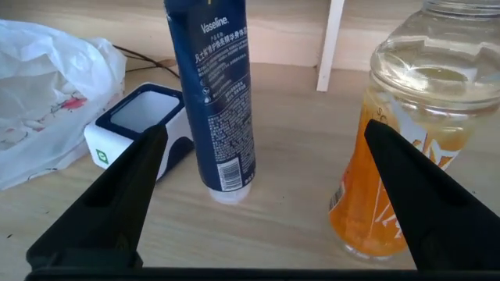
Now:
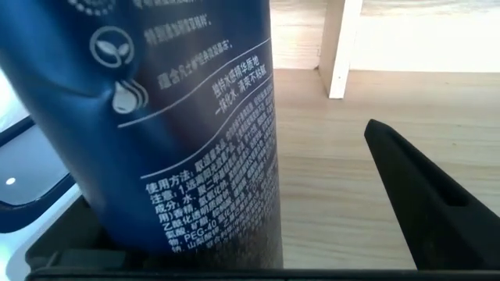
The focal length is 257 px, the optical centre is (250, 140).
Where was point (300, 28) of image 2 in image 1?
[303, 35]
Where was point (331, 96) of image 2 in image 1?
[318, 89]
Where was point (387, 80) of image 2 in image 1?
[363, 79]
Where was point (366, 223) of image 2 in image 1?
[311, 164]
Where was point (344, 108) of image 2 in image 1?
[324, 99]
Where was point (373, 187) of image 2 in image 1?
[322, 147]
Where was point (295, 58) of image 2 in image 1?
[299, 58]
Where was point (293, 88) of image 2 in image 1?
[293, 81]
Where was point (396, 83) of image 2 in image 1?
[369, 82]
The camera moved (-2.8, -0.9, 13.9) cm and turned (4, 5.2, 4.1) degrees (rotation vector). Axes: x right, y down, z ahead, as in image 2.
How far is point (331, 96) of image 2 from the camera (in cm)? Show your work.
Same point in image 1: (318, 89)
Lens distortion: small
Without the rotation = (318, 89) rotated by (-4, -5.2, -4.1) degrees = (290, 104)
Parallax in x = 290 − 331 = -41 px
Pixels from centre = 290 − 250 = 40 px
Depth = (focal length × move right − pixels from centre × move ahead) ÷ parallax = (257 × (-2.8) − 40 × 13.9) ÷ (-41) = (-719.6 − 556) ÷ (-41) = -1275.6 ÷ (-41) = 31.1 cm
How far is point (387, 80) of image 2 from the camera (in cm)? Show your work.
Same point in image 1: (363, 79)
Lens distortion: small
Without the rotation = (363, 79) rotated by (-4, -5.2, -4.1) degrees = (331, 93)
Parallax in x = 331 − 387 = -56 px
Pixels from centre = 331 − 250 = 81 px
Depth = (focal length × move right − pixels from centre × move ahead) ÷ parallax = (257 × (-2.8) − 81 × 13.9) ÷ (-56) = (-719.6 − 1125.9) ÷ (-56) = -1845.5 ÷ (-56) = 33.0 cm
